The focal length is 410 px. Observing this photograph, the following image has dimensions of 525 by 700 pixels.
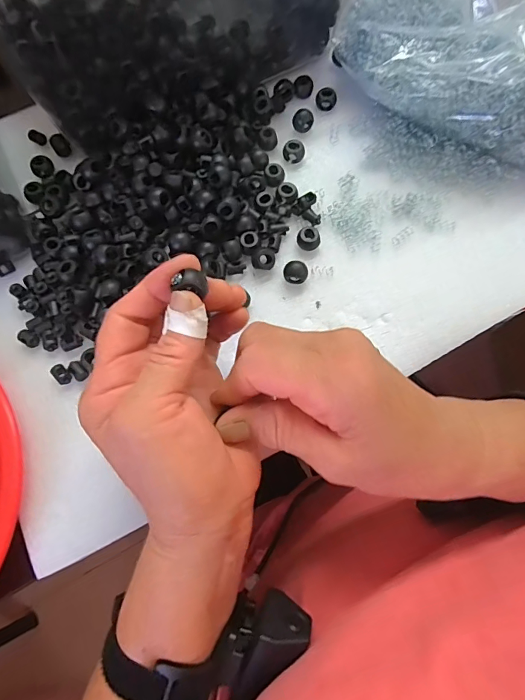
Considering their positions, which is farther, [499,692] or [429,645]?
[429,645]

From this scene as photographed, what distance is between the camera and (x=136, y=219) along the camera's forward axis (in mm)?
305

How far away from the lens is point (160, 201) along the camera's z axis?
30.3cm

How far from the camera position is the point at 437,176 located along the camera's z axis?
32.5 cm

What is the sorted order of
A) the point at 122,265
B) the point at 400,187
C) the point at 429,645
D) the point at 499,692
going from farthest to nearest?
the point at 400,187, the point at 122,265, the point at 429,645, the point at 499,692

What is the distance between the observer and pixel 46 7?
0.245 meters

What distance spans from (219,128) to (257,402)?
0.237 metres

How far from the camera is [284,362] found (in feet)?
0.596

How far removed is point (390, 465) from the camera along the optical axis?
177 millimetres

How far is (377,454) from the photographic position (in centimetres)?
17.5

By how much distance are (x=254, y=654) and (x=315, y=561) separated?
0.281 ft

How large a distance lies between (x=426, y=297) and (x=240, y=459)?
187mm

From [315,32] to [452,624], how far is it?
43.2 centimetres

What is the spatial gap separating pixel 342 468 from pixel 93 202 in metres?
0.270

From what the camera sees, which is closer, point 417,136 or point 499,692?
point 499,692

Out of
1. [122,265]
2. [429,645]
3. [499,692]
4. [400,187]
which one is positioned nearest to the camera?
[499,692]

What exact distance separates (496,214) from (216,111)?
0.232 meters

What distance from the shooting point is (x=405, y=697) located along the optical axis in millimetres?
182

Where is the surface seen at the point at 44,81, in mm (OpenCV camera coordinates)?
(-150, -185, 283)

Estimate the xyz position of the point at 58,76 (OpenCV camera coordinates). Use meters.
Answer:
(-0.141, -0.189, 0.284)

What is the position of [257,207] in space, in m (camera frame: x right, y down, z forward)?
(-0.004, -0.111, 0.320)

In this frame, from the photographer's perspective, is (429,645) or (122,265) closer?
(429,645)

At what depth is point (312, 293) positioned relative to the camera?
0.305 metres
